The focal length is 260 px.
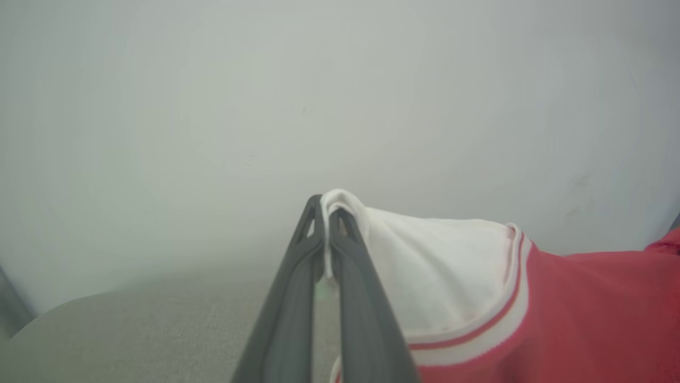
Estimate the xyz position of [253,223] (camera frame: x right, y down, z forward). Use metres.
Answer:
(-0.191, 0.095, 0.585)

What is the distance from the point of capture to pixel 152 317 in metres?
0.331

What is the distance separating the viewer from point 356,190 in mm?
583

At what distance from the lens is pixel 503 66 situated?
20.77 inches

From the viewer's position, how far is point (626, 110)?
0.608 meters

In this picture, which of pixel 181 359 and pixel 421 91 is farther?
pixel 421 91

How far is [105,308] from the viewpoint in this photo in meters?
0.341

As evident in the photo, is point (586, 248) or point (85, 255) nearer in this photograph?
point (85, 255)

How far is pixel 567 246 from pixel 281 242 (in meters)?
0.825

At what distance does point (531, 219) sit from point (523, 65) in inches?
15.78

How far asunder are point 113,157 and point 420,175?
0.631m

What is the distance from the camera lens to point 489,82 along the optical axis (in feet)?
1.758

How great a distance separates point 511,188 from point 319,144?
48.9 centimetres

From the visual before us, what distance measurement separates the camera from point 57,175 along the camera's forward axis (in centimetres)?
49.5

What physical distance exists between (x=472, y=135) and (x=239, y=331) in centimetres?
56.7

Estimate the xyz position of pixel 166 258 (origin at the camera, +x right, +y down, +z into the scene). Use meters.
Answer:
(-0.399, 0.179, 0.593)

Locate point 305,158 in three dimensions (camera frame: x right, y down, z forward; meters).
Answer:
(-0.070, -0.047, 0.542)

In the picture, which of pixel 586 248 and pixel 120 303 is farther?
pixel 586 248

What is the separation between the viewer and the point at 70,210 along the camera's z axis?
52.6 cm

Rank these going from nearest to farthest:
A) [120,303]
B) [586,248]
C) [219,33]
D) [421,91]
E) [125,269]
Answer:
[120,303] → [219,33] → [421,91] → [125,269] → [586,248]

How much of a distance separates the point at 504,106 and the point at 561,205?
35.9cm

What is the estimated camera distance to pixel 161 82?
1.496 ft

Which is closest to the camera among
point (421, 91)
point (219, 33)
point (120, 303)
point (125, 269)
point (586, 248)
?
point (120, 303)
